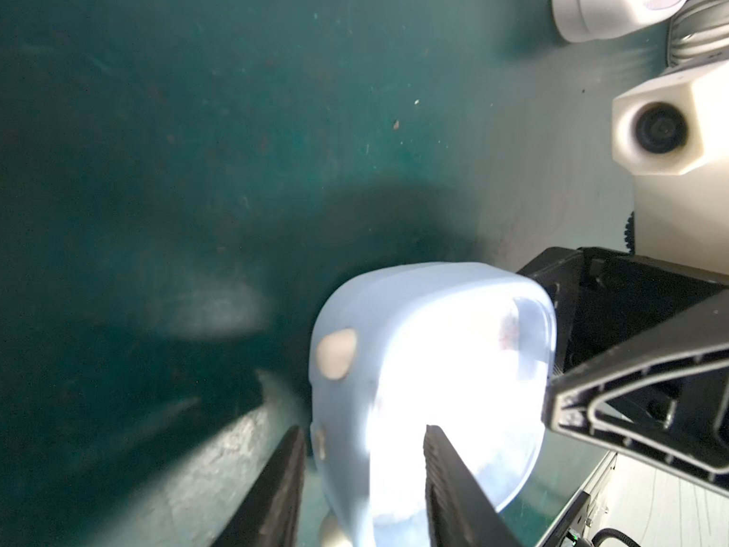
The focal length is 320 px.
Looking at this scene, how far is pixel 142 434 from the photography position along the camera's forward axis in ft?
0.269

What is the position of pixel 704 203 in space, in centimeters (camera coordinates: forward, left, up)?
(11.3, -12.2, 2.3)

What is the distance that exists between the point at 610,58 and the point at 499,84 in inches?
6.85

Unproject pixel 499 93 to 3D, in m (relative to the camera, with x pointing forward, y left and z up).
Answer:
(0.159, -0.068, 0.084)

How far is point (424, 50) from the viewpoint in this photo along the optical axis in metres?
0.121

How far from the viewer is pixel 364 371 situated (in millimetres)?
85

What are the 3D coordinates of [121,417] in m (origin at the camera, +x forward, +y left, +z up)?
(0.078, 0.059, -0.033)

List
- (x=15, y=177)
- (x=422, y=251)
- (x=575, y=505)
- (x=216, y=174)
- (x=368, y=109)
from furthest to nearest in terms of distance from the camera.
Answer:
(x=575, y=505) → (x=422, y=251) → (x=368, y=109) → (x=216, y=174) → (x=15, y=177)

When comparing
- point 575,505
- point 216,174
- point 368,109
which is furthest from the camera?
point 575,505

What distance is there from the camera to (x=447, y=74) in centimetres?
13.2

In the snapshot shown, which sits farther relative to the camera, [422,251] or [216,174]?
[422,251]

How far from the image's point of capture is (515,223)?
192mm

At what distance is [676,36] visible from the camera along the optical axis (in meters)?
0.340

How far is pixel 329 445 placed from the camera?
97mm

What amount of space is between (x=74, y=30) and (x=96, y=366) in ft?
0.215

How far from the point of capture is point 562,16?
0.180 metres

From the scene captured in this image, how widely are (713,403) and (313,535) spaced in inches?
6.05

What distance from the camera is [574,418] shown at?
12.2 centimetres

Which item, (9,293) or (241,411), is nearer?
(9,293)

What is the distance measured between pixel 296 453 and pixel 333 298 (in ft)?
0.148

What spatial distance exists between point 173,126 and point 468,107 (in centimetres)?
12.2

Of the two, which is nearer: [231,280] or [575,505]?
[231,280]
